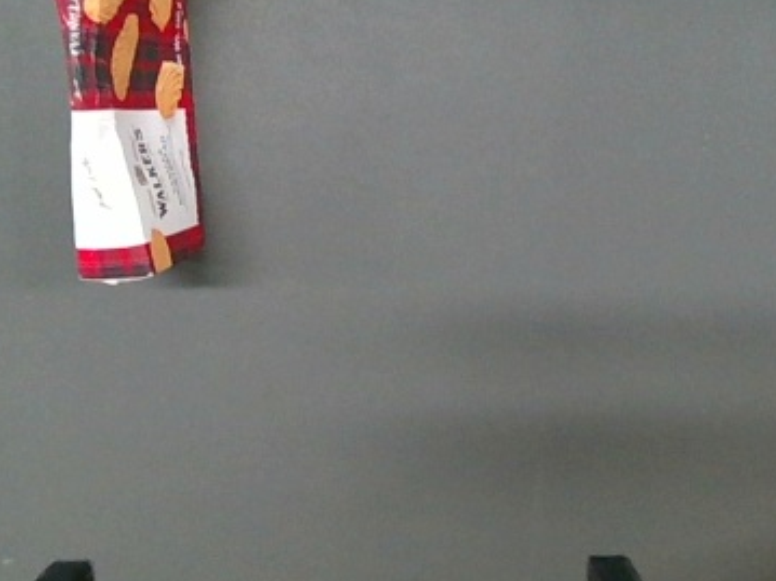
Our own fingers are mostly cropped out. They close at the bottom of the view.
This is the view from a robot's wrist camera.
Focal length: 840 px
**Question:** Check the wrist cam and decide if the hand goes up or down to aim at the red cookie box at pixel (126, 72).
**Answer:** up

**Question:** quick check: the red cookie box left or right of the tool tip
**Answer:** left

